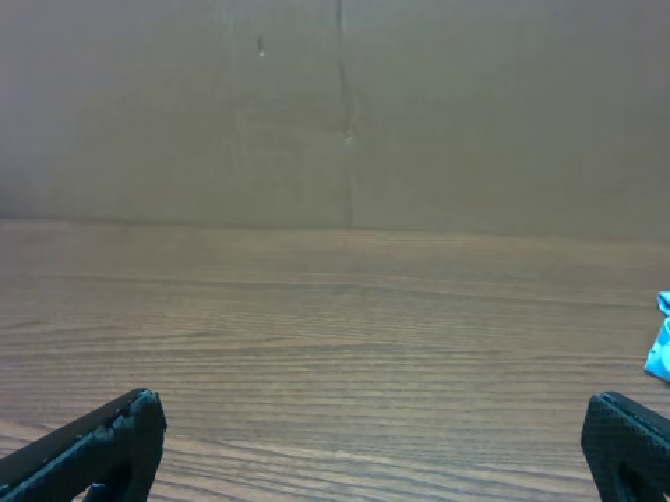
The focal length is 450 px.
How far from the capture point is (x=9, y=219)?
759 mm

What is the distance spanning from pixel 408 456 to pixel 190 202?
1.654ft

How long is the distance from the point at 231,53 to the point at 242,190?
179 mm

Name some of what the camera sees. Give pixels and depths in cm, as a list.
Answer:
- brown cardboard wall (351, 110): 57.2 cm

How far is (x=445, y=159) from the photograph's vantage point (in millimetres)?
572

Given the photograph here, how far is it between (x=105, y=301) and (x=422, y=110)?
42.5 cm

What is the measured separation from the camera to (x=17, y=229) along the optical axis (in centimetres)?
71.9

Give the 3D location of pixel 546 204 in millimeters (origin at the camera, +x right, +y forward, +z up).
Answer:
(276, 569, 61)

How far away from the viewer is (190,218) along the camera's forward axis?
2.268ft

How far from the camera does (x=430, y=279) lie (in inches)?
19.99

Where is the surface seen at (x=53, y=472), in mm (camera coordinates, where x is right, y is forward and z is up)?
(-40, 68, -32)

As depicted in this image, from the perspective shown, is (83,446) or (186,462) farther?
(186,462)

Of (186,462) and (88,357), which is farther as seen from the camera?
(88,357)

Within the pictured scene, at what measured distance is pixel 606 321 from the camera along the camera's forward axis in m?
0.41

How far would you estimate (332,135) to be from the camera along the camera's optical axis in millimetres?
591

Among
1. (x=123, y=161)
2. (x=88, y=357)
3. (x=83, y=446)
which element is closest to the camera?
(x=83, y=446)

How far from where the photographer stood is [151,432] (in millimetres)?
94

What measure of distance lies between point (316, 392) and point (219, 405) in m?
0.07
